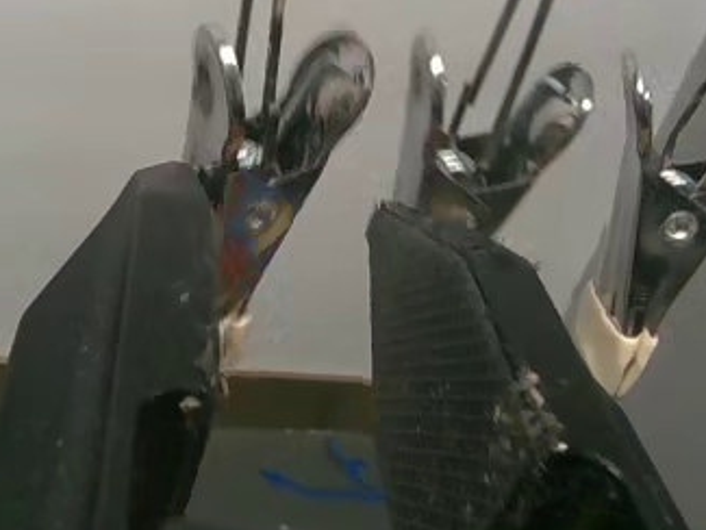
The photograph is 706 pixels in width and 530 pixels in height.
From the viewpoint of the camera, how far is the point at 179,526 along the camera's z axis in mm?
60

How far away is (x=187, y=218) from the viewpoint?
8.1 cm

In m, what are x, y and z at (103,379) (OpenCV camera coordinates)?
(-0.019, 0.009, 0.066)

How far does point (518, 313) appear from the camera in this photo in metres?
0.080

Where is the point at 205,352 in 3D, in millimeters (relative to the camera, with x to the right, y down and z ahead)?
(-12, 7, 69)

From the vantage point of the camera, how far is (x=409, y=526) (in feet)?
0.268

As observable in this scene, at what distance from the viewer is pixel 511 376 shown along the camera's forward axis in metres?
0.074

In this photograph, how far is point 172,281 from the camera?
7.3 cm

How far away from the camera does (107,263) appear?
7.4cm

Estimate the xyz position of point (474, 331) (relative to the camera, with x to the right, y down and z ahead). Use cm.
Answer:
(1.0, 0.6, 7.8)

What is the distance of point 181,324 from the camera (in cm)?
7.0

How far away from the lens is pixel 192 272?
75 millimetres
